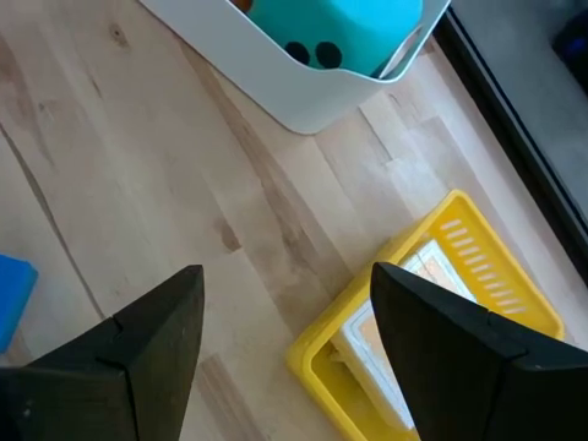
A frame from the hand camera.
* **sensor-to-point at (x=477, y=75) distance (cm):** 37.1
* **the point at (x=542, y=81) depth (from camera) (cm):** 202.2
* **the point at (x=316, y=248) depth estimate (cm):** 26.3
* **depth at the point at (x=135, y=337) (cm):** 6.4
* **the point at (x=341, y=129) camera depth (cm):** 30.0
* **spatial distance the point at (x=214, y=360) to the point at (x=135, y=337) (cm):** 16.2
